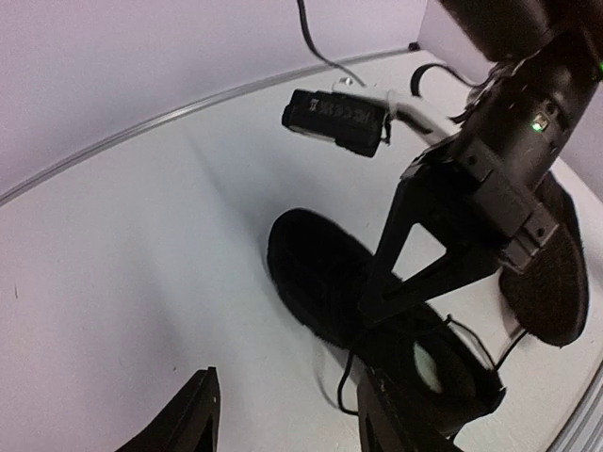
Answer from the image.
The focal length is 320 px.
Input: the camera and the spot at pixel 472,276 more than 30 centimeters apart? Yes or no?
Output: no
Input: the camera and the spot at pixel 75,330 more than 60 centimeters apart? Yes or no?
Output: no
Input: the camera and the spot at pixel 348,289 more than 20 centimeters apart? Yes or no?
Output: yes
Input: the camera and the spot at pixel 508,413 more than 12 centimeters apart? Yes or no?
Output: yes
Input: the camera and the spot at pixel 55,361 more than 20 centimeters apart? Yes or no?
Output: yes
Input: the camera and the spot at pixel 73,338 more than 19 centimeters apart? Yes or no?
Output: yes
